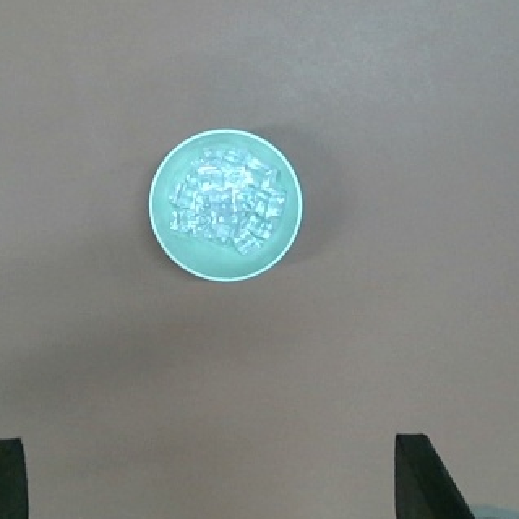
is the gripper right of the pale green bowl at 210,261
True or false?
True.
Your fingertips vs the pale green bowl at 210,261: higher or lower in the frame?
Lower.
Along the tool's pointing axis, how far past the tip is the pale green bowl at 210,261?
0.415 meters.
